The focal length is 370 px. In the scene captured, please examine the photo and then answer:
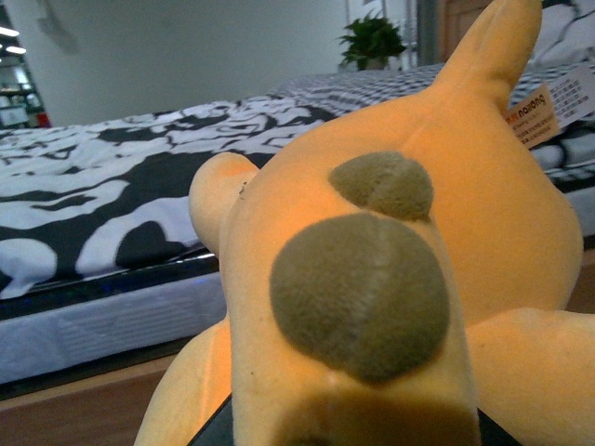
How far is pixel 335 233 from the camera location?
0.06 metres

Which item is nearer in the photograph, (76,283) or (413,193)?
(413,193)

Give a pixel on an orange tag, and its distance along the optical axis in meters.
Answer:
(529, 115), 0.163 meters

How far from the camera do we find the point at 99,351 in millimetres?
260

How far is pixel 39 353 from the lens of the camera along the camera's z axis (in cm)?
25.5

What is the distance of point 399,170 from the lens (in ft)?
0.22

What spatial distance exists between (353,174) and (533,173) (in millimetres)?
98

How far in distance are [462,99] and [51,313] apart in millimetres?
277

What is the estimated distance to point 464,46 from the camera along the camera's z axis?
14.4 centimetres

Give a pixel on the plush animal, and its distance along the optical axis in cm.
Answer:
[371, 279], 5.6 cm

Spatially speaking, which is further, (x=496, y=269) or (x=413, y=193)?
(x=496, y=269)

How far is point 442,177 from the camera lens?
4.54 inches

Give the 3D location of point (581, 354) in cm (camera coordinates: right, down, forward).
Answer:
(7.6, 3.4, 9.8)

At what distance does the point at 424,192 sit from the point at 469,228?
0.178ft

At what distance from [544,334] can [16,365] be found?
311mm

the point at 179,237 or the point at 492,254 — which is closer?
the point at 492,254

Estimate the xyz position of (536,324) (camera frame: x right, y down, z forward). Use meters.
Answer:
(0.070, 0.029, 0.107)

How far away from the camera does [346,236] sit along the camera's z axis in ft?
0.20

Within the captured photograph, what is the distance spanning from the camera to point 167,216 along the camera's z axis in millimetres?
290
